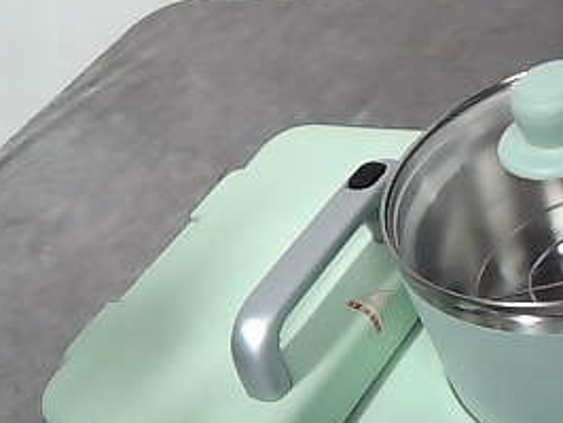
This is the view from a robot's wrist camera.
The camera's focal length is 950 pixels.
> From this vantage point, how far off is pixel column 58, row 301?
74.6 centimeters
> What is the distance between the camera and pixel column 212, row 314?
50.6 centimeters
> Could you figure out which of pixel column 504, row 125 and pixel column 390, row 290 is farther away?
Pixel column 390, row 290
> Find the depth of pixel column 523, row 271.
38.0 centimeters
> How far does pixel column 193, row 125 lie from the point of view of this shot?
88.4 centimeters
